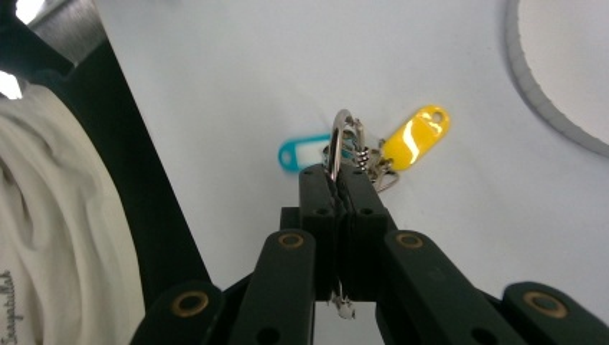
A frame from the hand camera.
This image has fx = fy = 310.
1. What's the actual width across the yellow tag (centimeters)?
2 cm
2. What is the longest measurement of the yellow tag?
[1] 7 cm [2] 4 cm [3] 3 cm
2
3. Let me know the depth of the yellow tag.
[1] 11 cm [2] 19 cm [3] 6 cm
2
